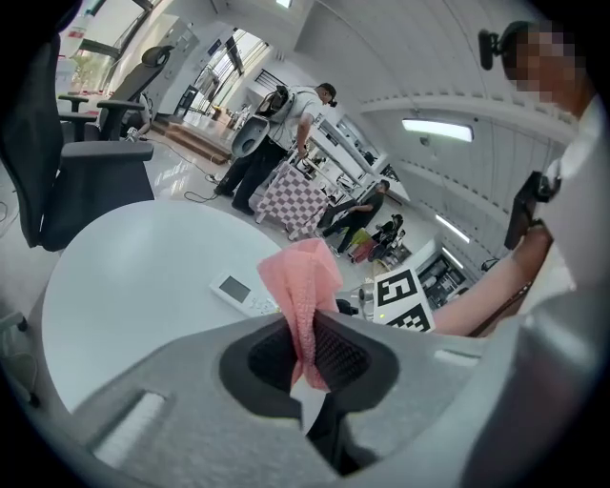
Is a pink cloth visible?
yes
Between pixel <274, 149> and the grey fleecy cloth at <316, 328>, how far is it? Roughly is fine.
not in frame
